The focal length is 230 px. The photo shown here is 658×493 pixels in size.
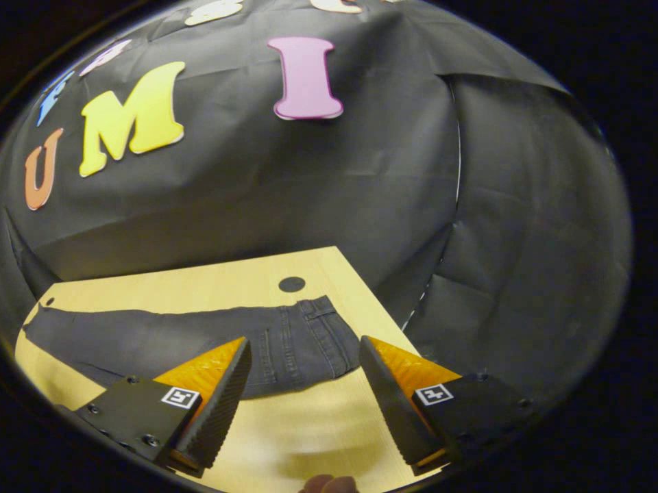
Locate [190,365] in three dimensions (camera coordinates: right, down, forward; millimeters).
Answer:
(-74, 75, 86)

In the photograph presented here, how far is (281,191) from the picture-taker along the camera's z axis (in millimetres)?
470

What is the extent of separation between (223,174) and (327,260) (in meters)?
0.32

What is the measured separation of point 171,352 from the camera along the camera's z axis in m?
0.22

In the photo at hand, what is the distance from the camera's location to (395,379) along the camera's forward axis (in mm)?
85

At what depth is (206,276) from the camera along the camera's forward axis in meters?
0.44

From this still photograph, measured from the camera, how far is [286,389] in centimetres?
19.2

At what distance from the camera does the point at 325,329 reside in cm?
28.0

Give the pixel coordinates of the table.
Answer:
[303, 431]

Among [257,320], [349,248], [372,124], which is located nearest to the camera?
[257,320]

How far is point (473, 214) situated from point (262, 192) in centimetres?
56.5

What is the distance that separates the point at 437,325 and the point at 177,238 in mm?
863

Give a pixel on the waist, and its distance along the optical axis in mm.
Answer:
[329, 335], 269 mm

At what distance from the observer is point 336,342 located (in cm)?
25.7

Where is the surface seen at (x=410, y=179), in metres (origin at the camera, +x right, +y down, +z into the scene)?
(0.214, -0.197, 0.518)

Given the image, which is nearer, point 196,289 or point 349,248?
point 196,289

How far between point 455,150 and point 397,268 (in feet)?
1.43

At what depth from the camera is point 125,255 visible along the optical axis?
0.41 metres

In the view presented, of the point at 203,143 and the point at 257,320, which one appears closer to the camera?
the point at 257,320
